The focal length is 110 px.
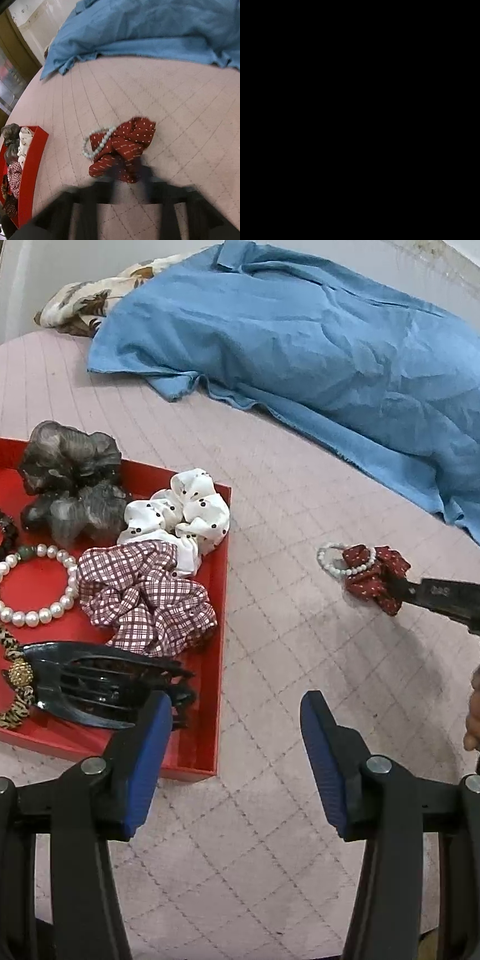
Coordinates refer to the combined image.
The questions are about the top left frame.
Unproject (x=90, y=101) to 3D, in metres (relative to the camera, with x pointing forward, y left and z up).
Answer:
(0.225, 0.062, 0.038)

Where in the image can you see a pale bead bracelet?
(96, 142)

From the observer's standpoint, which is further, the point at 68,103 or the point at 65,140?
the point at 68,103

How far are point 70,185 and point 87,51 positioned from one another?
442mm

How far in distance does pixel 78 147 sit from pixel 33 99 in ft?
1.213

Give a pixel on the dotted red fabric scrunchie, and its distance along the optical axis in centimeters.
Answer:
[124, 148], 11.7 centimeters

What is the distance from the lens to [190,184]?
0.097m

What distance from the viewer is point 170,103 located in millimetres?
168

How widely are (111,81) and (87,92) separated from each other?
2.29 inches

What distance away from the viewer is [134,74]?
0.773ft

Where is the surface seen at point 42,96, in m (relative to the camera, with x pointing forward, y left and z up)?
(0.337, 0.286, 0.091)

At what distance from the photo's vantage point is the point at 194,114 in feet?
0.475

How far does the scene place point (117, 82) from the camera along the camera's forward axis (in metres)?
0.235

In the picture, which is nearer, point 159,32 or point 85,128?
point 85,128

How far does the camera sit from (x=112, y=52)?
329 millimetres

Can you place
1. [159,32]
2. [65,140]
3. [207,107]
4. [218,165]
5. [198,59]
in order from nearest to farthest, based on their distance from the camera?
[218,165] < [207,107] < [65,140] < [198,59] < [159,32]

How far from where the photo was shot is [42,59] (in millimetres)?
854

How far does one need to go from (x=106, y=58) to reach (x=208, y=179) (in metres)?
0.394

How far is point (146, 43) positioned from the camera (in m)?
0.272
